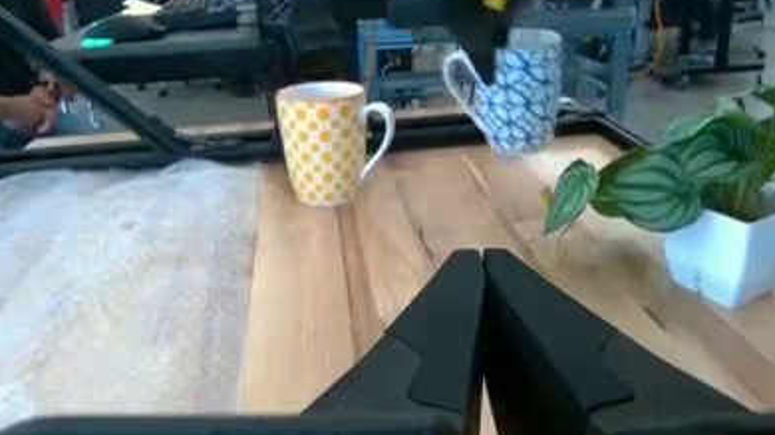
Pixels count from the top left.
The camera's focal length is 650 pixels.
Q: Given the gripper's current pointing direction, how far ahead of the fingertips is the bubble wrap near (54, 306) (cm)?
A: About 26.5cm.
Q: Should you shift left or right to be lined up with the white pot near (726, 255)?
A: Right.
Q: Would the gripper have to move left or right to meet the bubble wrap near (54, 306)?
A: Left.
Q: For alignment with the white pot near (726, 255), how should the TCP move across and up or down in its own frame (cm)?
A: 18.0cm to the right; 14.1cm down.
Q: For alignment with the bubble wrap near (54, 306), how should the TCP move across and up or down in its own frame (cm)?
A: 25.8cm to the left; 17.4cm down.
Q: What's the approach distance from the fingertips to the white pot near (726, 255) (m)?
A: About 0.274m.
